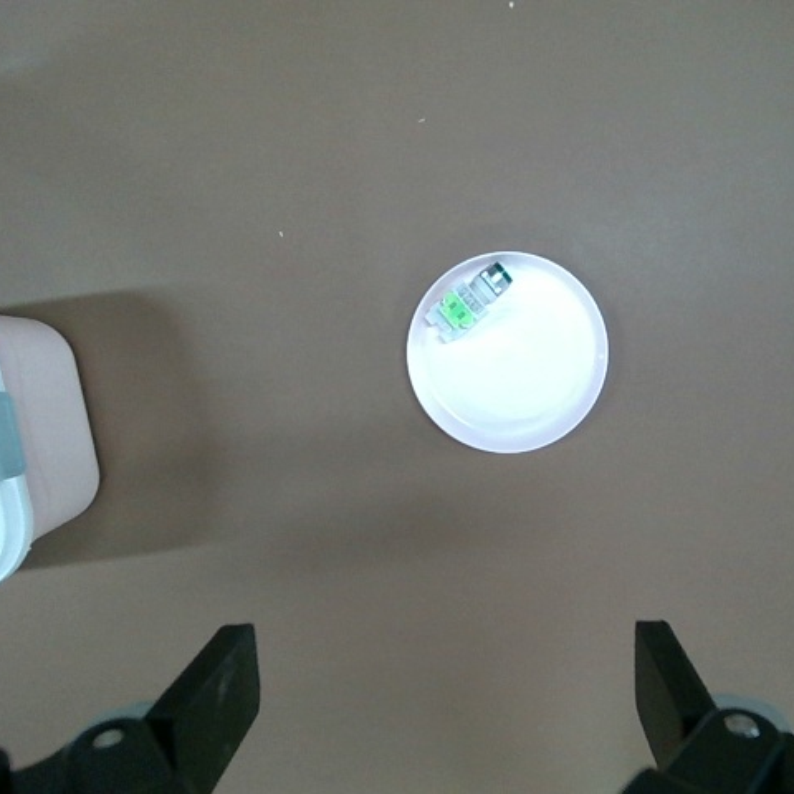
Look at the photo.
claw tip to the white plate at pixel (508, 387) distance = 17.6 in
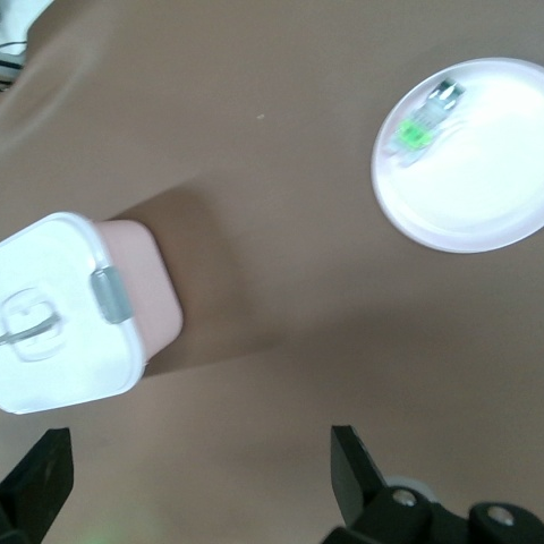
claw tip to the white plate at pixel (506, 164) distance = 16.6 in
